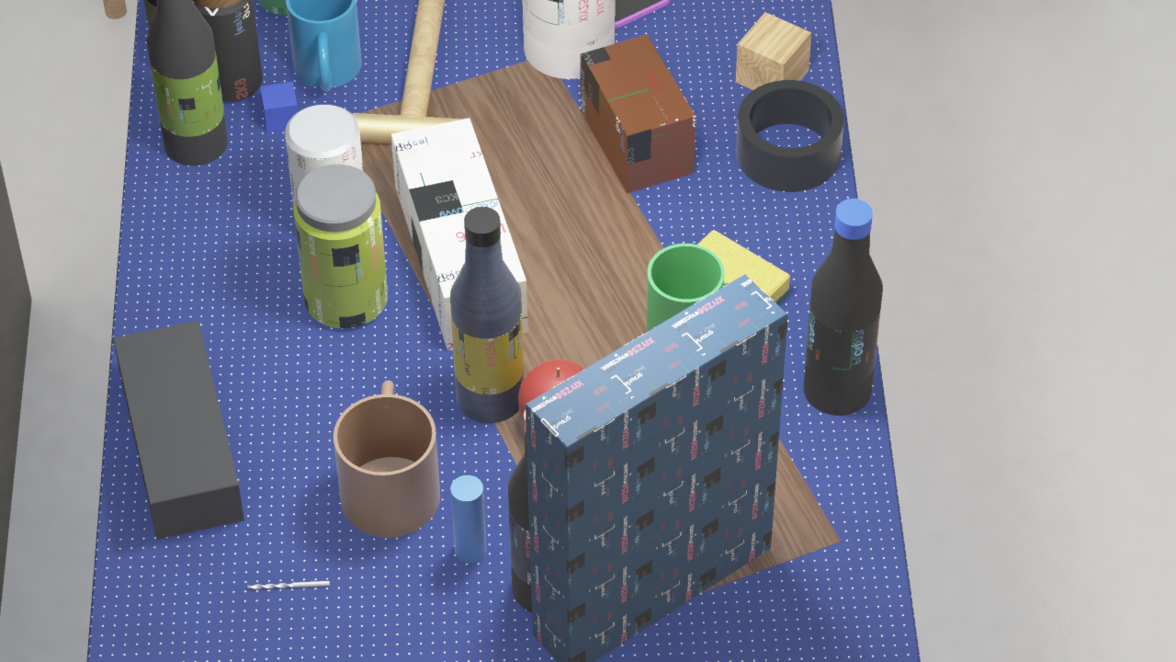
Operator: Give the depth of the mug @ (324, 41) relative to the camera. In centimeters, please.
Robot: Around 279 cm
Operator: How far into the scene is the bottle @ (486, 324), counting from the camera? In centimeters, please.
Robot: Around 250 cm
Operator: am i right that the spot at pixel (669, 176) is further from camera than the box @ (654, 472)
Robot: Yep
Operator: Quick check: how far is the spot at pixel (188, 12) from the mug @ (324, 41)? In centimeters, please.
Robot: Around 16 cm
Operator: How much distance separates the camera from the spot at pixel (580, 362)? In centimeters, please.
Robot: Around 264 cm
Operator: Estimate how far from the lens the spot at pixel (188, 12) is. In centimeters, please.
Robot: Around 267 cm
Operator: How far apart are the bottle @ (486, 324) and the box @ (654, 472) in real space, point to point? In centimeters, please.
Robot: Around 26 cm
Operator: i need the depth for the spot at pixel (630, 572)
In centimeters, please.
Robot: Around 238 cm
